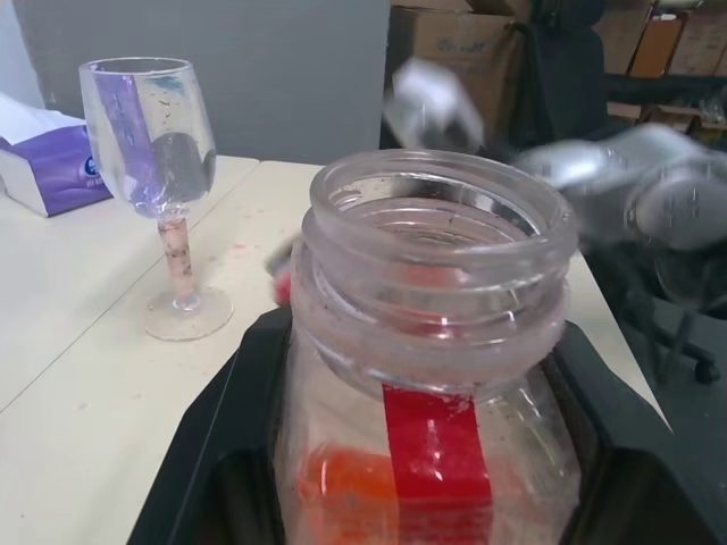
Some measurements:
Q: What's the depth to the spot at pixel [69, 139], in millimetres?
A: 461 mm.
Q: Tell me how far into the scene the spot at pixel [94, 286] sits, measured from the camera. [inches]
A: 14.3 in.
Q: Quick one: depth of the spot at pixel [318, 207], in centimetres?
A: 6.5 cm.
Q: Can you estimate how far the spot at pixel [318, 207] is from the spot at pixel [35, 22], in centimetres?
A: 85.6 cm.
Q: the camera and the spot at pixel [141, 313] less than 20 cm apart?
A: No.
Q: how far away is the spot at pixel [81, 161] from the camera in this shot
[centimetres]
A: 46.1 cm.
